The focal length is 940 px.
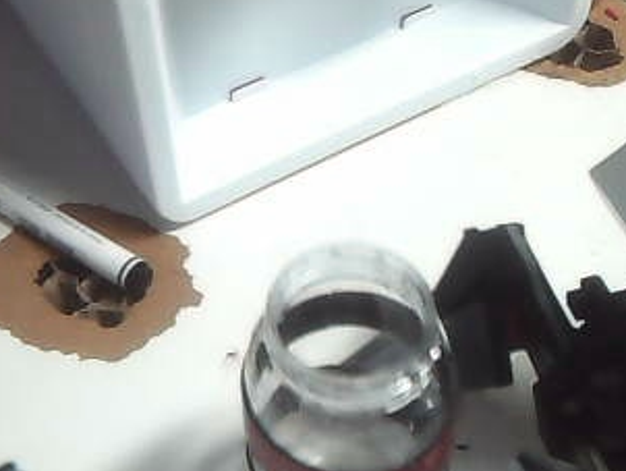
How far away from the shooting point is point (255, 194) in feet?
1.49

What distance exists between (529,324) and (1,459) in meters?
0.21

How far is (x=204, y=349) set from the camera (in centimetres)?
40.1

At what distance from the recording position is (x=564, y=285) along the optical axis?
415 millimetres

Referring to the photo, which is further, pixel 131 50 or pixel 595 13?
pixel 595 13

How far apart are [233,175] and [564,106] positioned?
0.17m

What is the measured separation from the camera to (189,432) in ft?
1.23

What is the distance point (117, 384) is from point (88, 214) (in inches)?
3.81

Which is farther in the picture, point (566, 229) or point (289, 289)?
point (566, 229)

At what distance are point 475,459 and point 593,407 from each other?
7.5cm

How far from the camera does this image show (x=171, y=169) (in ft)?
1.36

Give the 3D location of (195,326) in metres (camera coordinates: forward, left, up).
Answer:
(0.408, 0.051, -0.040)

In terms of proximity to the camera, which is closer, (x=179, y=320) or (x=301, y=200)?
(x=179, y=320)

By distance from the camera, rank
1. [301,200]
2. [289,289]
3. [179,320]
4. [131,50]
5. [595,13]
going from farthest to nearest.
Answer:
[595,13] → [301,200] → [179,320] → [131,50] → [289,289]

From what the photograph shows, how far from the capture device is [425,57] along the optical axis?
1.602 ft

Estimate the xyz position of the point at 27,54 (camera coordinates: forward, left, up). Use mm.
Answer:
(525, 161, 102)

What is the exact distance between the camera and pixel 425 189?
0.45m

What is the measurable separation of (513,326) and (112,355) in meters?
0.17

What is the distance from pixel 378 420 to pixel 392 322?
28 mm

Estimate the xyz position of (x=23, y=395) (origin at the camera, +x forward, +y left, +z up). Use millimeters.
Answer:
(388, 122, -67)

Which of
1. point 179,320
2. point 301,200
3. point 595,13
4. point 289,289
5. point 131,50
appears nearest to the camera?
point 289,289

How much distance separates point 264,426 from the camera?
277 millimetres

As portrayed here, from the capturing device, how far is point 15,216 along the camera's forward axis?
44.1cm
